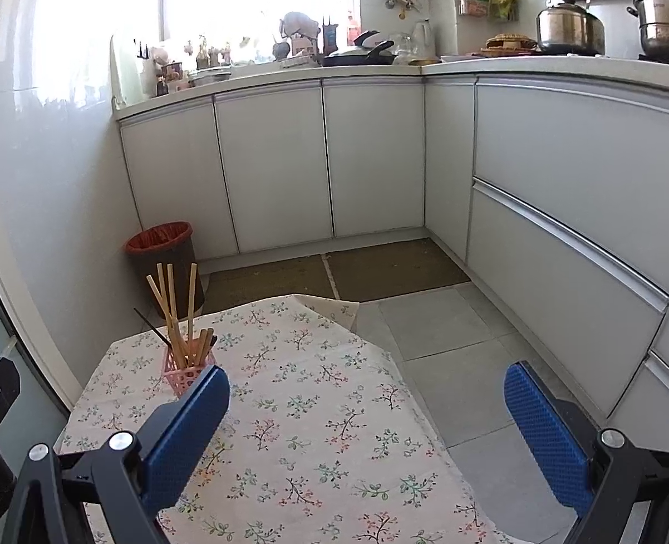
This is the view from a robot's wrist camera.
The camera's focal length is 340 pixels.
Please tell me whether the spot at pixel (x=339, y=166) or the spot at pixel (x=402, y=452) is farther from the camera. The spot at pixel (x=339, y=166).
The spot at pixel (x=402, y=452) to the spot at pixel (x=409, y=121), how far? Use mm. Roughly 1195 millimeters.
Which one is less deep in the scene, the spot at pixel (x=501, y=25) or the spot at pixel (x=324, y=483)? The spot at pixel (x=324, y=483).
Is the gap between the camera and the spot at pixel (x=326, y=102) smaller than 480 millimeters? No.
